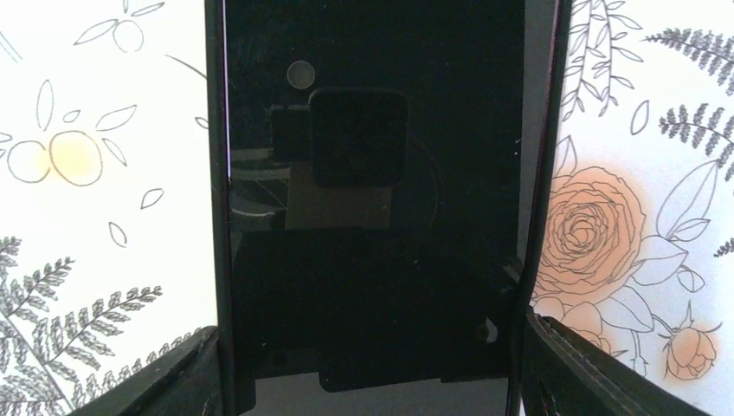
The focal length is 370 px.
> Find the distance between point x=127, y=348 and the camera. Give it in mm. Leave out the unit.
95
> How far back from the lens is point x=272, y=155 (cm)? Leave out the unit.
8.8
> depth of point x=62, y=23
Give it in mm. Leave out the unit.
80
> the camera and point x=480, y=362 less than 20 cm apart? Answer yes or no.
yes
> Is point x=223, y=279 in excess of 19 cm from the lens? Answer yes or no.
no
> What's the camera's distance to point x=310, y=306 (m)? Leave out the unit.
0.095
